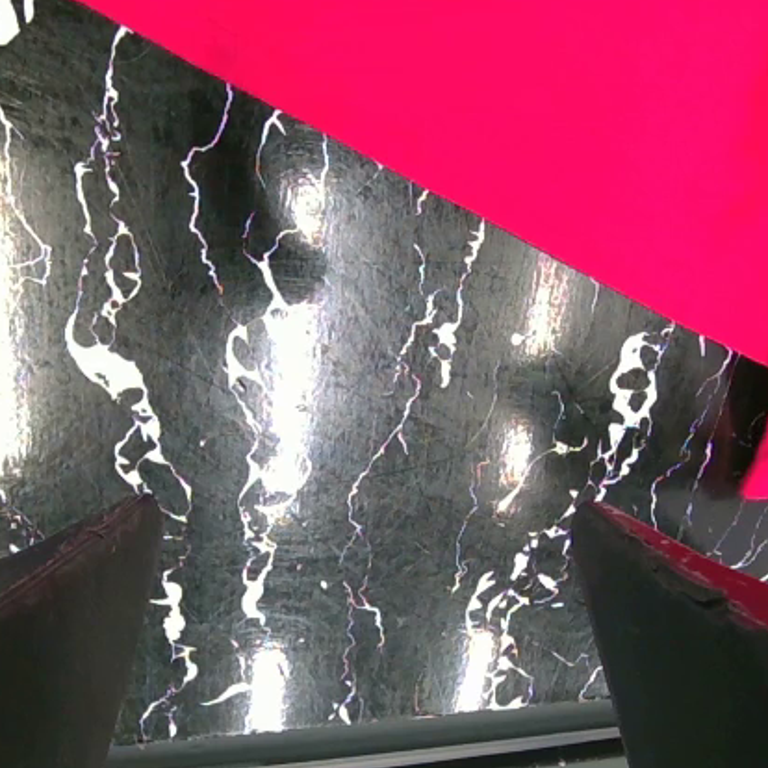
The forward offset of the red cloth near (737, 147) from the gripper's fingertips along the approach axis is 18.4 cm.
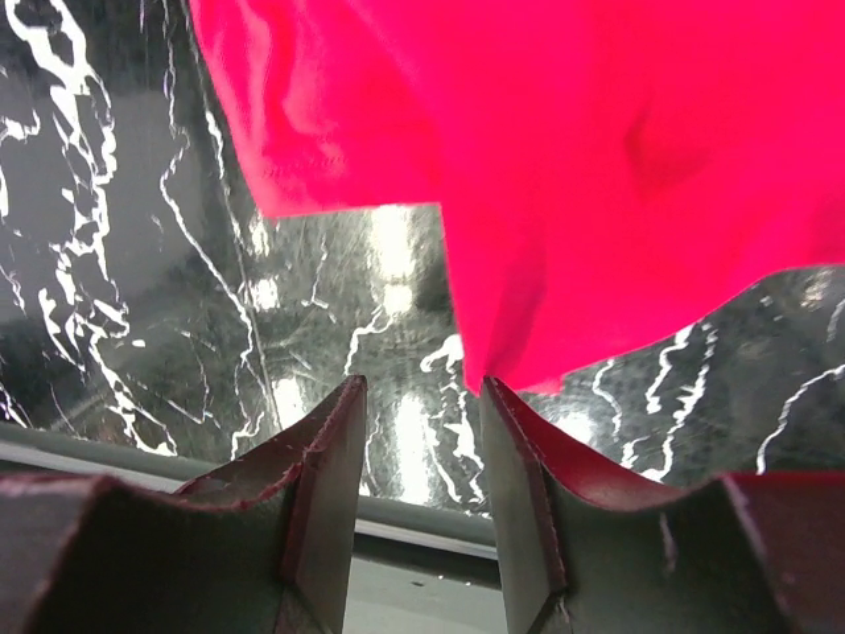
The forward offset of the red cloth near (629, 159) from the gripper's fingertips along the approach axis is 2.3 cm.
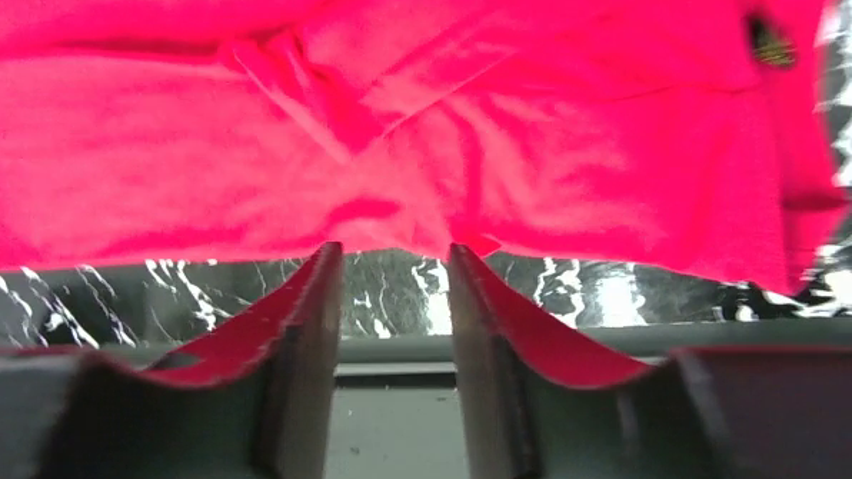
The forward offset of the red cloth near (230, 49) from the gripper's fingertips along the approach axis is 12.1 cm.
